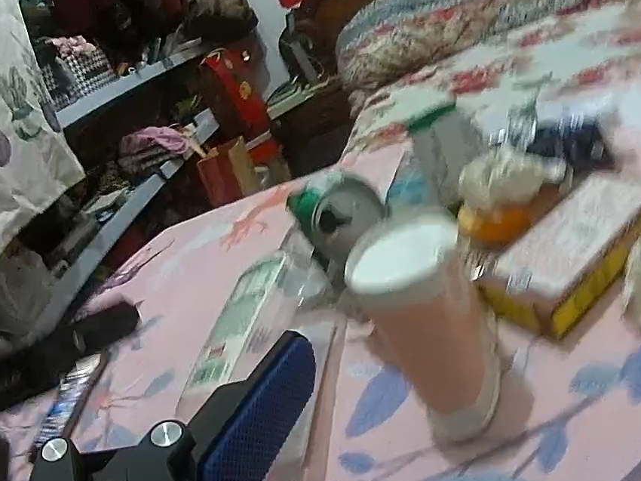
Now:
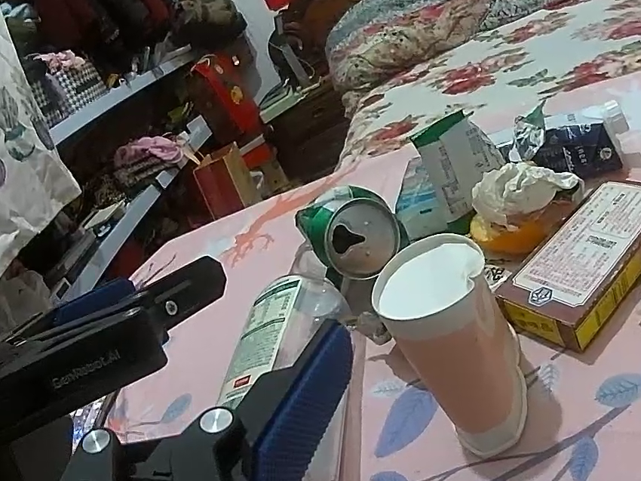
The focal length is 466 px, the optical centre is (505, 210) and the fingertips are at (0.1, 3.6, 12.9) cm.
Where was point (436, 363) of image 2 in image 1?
[408, 341]
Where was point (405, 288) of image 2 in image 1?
[379, 264]
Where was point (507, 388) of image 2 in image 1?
[479, 370]
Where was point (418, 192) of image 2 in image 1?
[410, 181]
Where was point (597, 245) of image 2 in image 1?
[581, 234]
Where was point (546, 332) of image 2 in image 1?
[523, 318]
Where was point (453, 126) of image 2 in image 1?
[446, 114]
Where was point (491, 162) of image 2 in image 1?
[480, 151]
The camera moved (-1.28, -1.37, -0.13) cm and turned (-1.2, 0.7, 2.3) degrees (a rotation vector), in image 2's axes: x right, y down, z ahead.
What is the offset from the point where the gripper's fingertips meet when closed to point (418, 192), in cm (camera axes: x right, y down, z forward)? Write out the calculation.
Same point in image 1: (410, 181)
Lens distortion: small
With the camera's turn undone = (410, 181) rotated by (1.2, -0.7, -2.3) degrees = (403, 175)
Disparity in y = 175 - 192 = -17 px
Pixels from centre = 175 - 210 = -35 px
Depth = (focal length * move down - pixels from centre * move ahead) / disparity = (466 * (-1.37) - (-35) * (-0.13)) / (-17) = (-638.42 - 4.55) / (-17) = -642.97 / (-17) = 37.8 cm
Right of the camera = (x - centre x) * depth / focal length = (418 - 505) * 37.8 / 466 = -7.1 cm
Down from the camera = (y - centre y) * depth / focal length = (192 - 210) * 37.8 / 466 = -1.5 cm
From the fingertips = (right, down, depth) - fingertips = (-7.1, -1.5, 37.8) - (0.1, 3.6, 12.9) = (-7.2, -5.1, 24.9) cm
Is that point where the fingertips would close? no
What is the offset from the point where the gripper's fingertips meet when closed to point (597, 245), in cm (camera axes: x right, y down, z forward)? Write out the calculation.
Same point in image 1: (581, 234)
Lens distortion: small
With the camera's turn undone = (581, 234) rotated by (1.2, -0.7, -2.3) degrees = (576, 221)
Disparity in y = 221 - 245 = -24 px
Pixels from centre = 221 - 210 = 11 px
Depth = (focal length * move down - pixels from centre * move ahead) / disparity = (466 * (-1.37) - 11 * (-0.13)) / (-24) = (-638.42 - (-1.43)) / (-24) = -636.99 / (-24) = 26.5 cm
Right of the camera = (x - centre x) * depth / focal length = (597 - 505) * 26.5 / 466 = 5.2 cm
Down from the camera = (y - centre y) * depth / focal length = (245 - 210) * 26.5 / 466 = 2.0 cm
From the fingertips = (right, down, depth) - fingertips = (5.2, 2.0, 26.5) - (0.1, 3.6, 12.9) = (5.1, -1.6, 13.6) cm
Is that point where the fingertips would close? no
